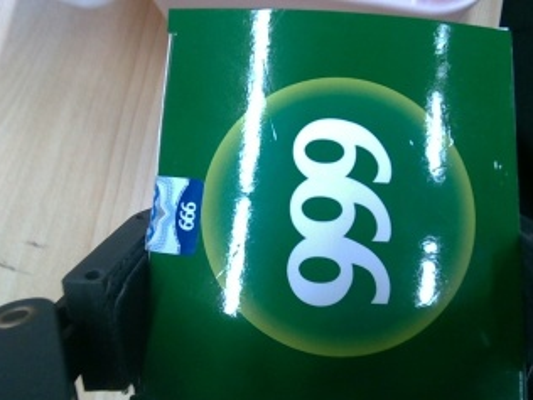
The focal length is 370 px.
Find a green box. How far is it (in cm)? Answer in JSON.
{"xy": [334, 232], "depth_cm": 7.4}
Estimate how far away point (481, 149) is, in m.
0.076
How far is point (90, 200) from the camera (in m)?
0.262
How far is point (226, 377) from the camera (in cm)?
7.2
